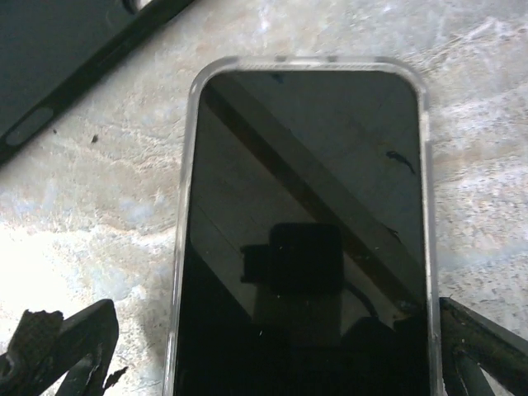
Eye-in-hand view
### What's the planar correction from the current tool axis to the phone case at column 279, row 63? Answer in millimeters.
right: 2, up: 66

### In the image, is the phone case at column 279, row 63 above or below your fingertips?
above

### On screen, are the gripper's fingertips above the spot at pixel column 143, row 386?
yep

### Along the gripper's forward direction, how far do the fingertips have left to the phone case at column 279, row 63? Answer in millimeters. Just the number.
51

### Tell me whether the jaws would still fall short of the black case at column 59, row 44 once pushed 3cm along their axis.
yep

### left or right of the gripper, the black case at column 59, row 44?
left

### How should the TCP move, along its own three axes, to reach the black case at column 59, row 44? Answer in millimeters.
left: 81, up: 72, forward: 62

